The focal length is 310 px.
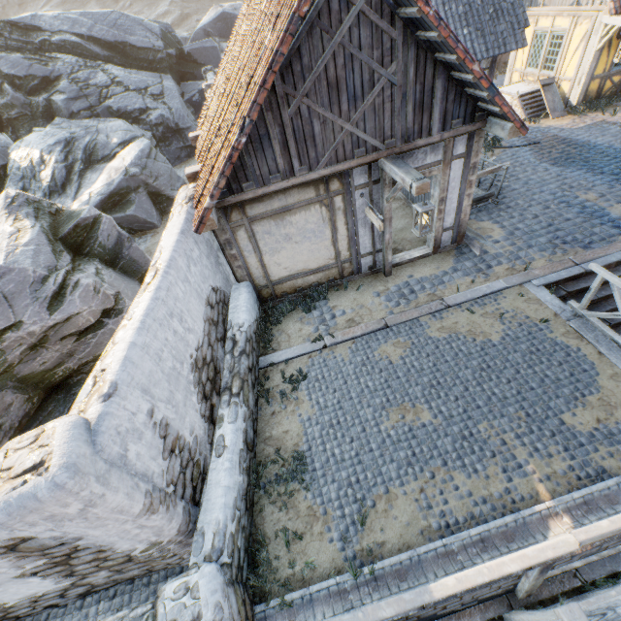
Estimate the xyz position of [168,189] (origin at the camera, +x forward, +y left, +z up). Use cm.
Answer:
(1300, 595, 506)

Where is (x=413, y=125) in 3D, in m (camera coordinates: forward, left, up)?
(5.66, -1.88, 3.37)

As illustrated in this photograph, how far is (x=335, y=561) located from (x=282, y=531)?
32.3 inches

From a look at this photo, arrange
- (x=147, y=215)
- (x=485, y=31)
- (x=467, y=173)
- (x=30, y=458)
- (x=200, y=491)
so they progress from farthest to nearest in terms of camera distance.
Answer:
(x=147, y=215)
(x=485, y=31)
(x=467, y=173)
(x=200, y=491)
(x=30, y=458)

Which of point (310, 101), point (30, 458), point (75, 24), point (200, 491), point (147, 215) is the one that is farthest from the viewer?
point (75, 24)

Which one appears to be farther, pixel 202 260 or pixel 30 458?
pixel 202 260

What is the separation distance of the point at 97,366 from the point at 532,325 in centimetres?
739

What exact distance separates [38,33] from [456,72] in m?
23.3

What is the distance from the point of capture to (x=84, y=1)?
48.8 m

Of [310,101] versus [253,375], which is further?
[253,375]

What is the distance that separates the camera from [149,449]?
354cm

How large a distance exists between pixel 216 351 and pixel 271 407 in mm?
1513

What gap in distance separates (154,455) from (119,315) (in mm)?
4532

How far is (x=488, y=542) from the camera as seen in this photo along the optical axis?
4.11 meters

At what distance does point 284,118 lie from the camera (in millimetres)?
5047

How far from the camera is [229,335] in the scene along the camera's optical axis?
6.37 meters

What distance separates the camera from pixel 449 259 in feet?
26.2

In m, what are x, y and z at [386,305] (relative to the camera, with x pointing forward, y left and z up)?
(7.34, -1.80, 0.13)

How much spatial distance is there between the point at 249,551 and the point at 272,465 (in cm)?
121

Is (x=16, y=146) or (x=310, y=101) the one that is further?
(x=16, y=146)

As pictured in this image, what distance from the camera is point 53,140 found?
12.8 m

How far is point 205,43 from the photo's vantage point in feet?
66.3

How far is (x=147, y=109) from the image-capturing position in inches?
646
